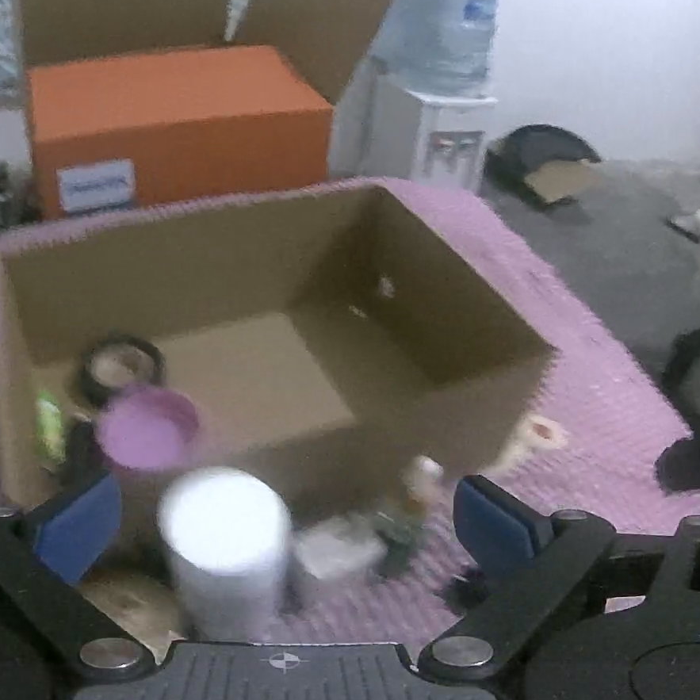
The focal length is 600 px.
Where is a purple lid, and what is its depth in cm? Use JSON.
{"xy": [149, 432], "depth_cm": 39.0}
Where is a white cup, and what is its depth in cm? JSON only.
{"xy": [227, 553], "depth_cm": 23.0}
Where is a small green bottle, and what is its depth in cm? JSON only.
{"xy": [405, 522], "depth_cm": 29.8}
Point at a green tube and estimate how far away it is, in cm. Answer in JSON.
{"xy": [50, 426], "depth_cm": 38.0}
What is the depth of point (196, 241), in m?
0.430
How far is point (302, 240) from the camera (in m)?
0.467
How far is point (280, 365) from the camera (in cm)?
46.2
